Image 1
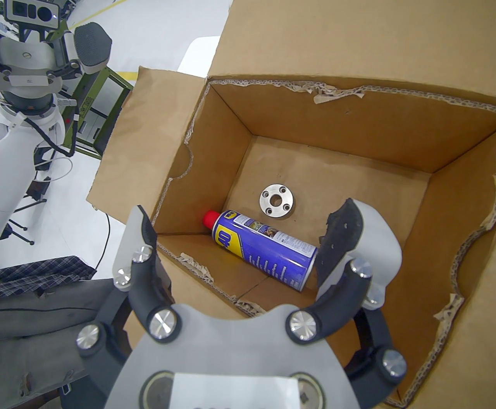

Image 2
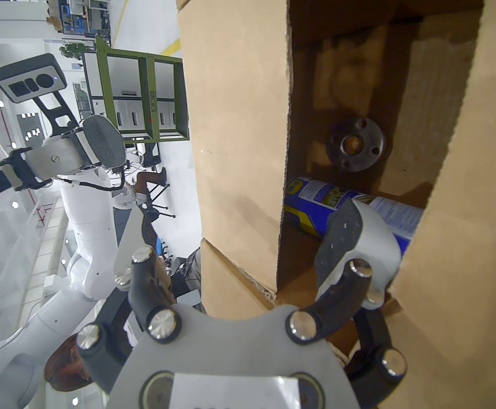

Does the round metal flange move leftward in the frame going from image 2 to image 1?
yes
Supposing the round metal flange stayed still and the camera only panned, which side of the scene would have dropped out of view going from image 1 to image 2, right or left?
right
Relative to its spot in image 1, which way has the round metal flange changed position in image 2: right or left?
right
